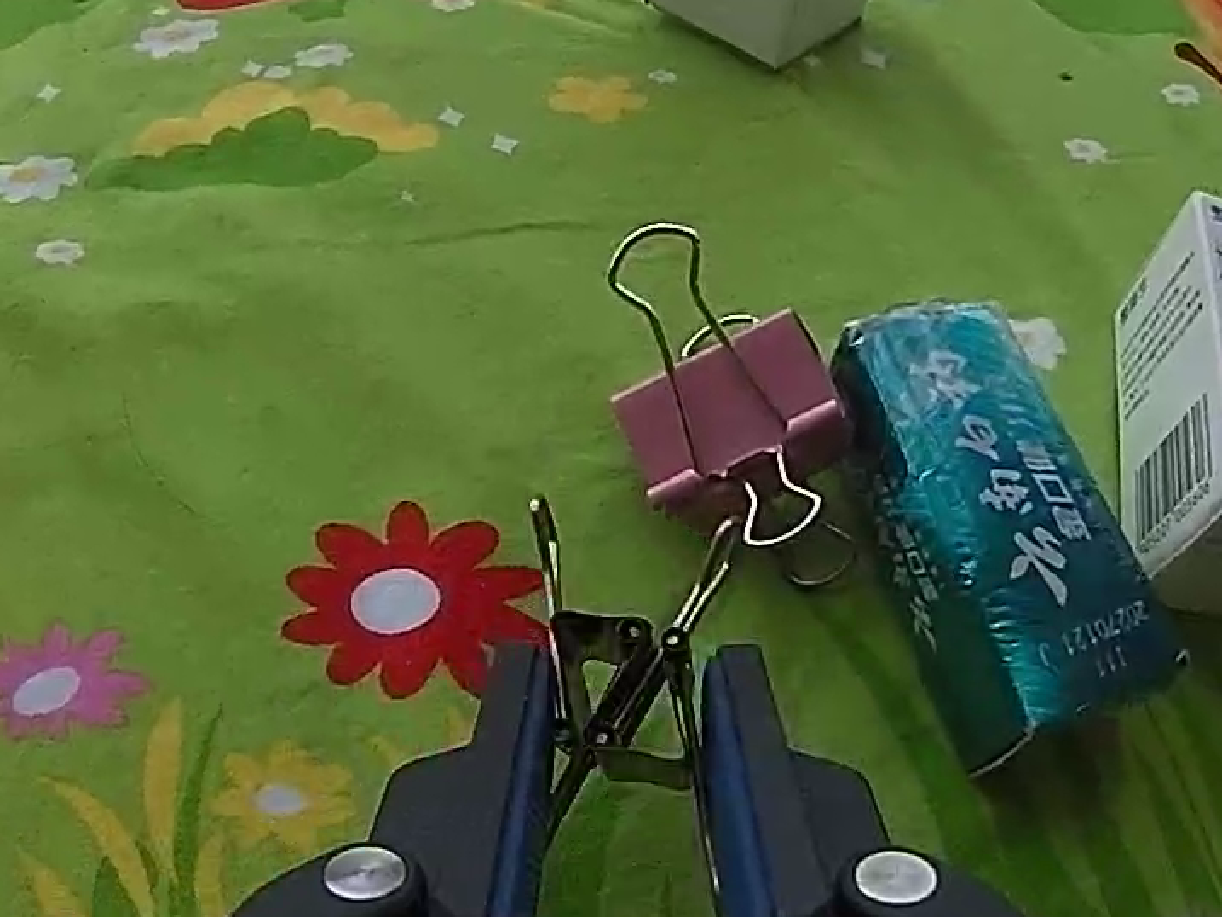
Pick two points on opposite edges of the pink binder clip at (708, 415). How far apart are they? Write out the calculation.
Real size ≈ 3.2 cm
Edge pixels: (631, 447), (825, 368)
Apparent size = √((825 - 631)² + (447 - 368)²) = 209 px
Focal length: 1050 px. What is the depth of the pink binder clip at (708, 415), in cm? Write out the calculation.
Distance from the camera = focal length × real size / apparent size = 1050 × 3.2 / 209 = 16.1 cm
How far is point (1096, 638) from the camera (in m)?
0.134
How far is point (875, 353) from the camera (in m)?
0.158
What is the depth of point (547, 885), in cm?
13.3
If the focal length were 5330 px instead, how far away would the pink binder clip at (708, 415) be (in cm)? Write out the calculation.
Distance from the camera = focal length × real size / apparent size = 5330 × 3.2 / 209 = 81.6 cm
